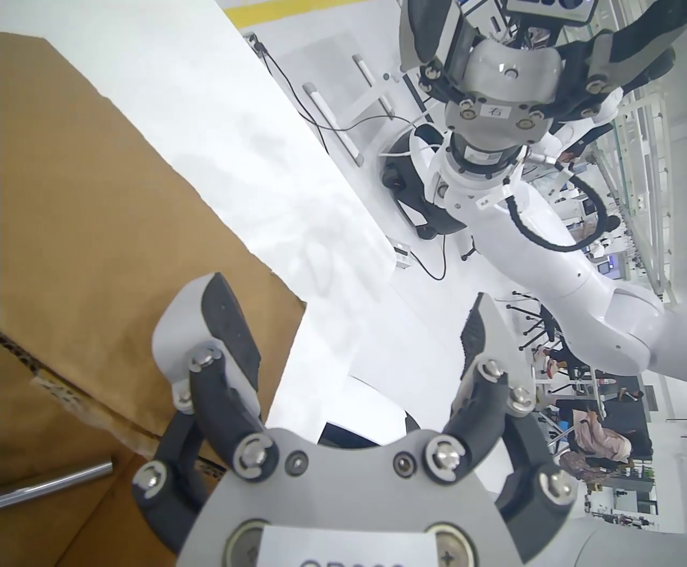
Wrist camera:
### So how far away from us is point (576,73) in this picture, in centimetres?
That's 12.9 centimetres.

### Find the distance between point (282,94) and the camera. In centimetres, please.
That's 38.7 centimetres.

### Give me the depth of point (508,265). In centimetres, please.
32.3 centimetres.

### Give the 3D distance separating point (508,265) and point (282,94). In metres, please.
It comes to 0.414 metres.

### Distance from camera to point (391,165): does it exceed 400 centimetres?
no

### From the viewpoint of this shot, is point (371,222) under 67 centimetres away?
yes

